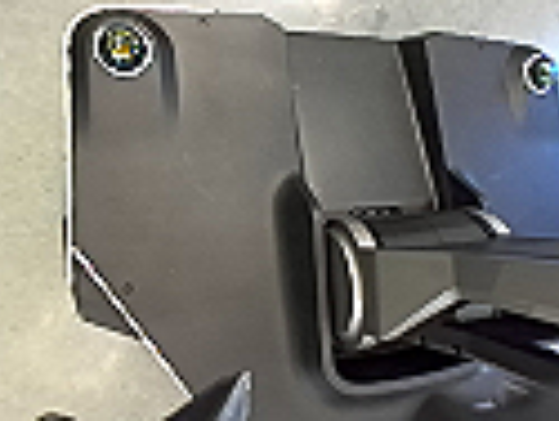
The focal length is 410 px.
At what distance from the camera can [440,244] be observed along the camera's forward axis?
362mm

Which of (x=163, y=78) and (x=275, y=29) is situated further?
(x=275, y=29)

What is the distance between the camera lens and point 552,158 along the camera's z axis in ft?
1.80

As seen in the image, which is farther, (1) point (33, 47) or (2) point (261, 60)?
(1) point (33, 47)

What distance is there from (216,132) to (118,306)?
197 millimetres

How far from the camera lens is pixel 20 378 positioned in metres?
0.65

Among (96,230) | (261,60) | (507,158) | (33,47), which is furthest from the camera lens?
(33,47)

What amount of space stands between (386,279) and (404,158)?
0.23 m

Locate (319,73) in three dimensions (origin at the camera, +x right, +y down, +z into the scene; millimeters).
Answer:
(53, -177, 523)

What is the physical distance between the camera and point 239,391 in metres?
0.11

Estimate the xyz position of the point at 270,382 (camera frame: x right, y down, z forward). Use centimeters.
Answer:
(-0.8, 16.8, 39.7)

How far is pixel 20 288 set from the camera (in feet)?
2.12

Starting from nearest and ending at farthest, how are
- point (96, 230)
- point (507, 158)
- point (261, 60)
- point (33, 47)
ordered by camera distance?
point (96, 230)
point (261, 60)
point (507, 158)
point (33, 47)

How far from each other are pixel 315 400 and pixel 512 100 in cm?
46.6

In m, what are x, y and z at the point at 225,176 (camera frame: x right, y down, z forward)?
(-0.055, -0.035, 0.426)

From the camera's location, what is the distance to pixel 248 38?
460mm

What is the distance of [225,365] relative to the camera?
0.39 metres

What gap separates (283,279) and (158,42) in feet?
0.91

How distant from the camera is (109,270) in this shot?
39.2 cm

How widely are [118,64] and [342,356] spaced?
373mm

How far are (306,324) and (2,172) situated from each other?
54.2 cm

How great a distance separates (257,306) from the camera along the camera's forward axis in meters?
0.41

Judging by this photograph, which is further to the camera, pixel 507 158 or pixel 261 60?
pixel 507 158
